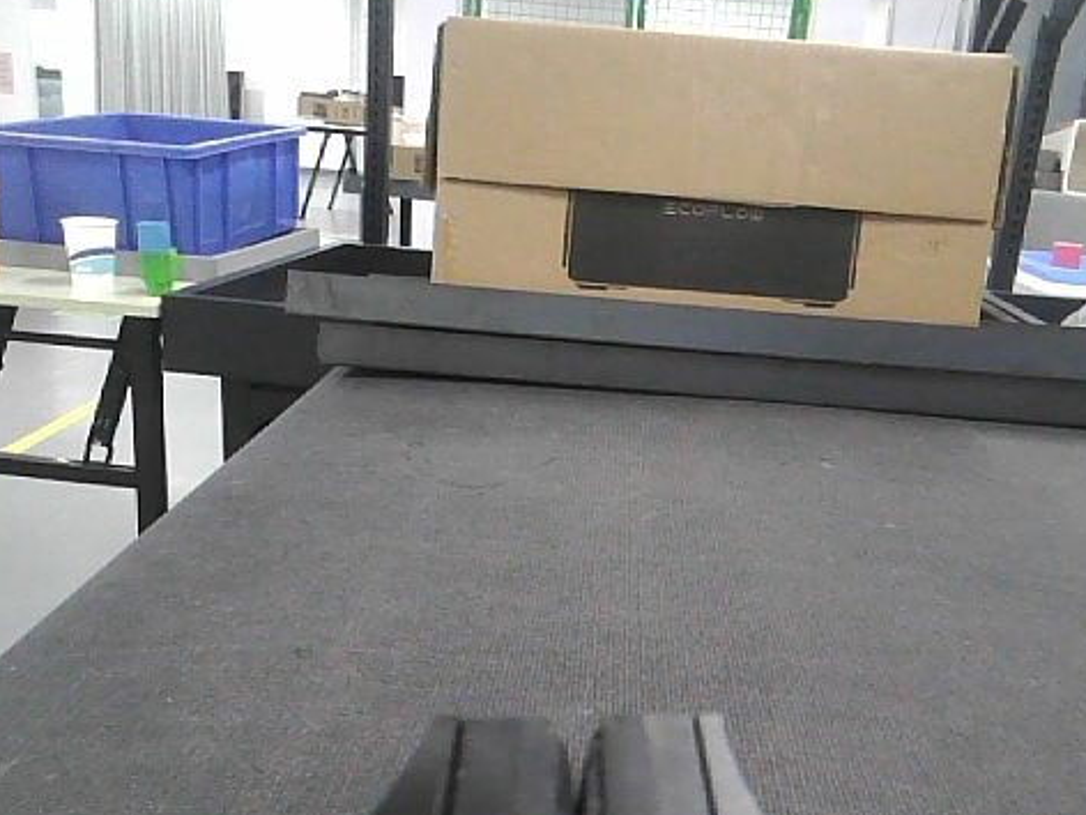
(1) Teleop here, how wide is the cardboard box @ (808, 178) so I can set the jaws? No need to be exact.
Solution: 21 cm
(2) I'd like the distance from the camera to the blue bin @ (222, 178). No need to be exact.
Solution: 160 cm
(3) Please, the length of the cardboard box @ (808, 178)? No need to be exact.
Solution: 47 cm
